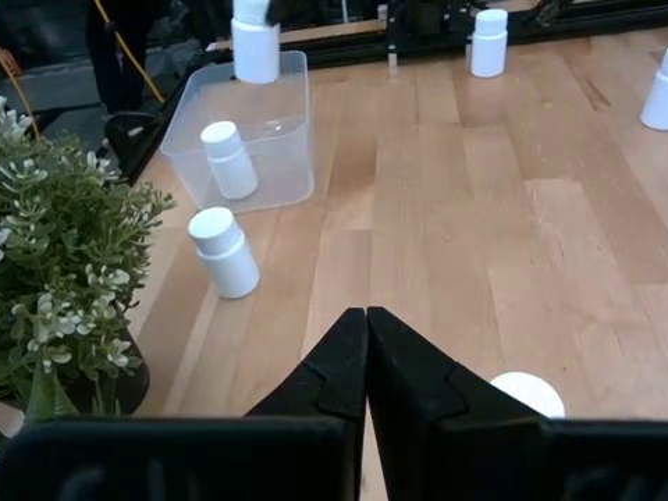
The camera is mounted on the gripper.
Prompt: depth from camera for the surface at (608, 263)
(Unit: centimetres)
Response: 34 cm

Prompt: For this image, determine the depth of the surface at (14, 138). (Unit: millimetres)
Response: 210 mm

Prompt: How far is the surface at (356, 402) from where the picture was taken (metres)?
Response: 0.06 m

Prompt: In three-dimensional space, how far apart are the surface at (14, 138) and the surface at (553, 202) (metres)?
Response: 0.39 m

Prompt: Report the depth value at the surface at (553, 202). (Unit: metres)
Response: 0.40 m

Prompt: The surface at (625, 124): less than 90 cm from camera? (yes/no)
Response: yes

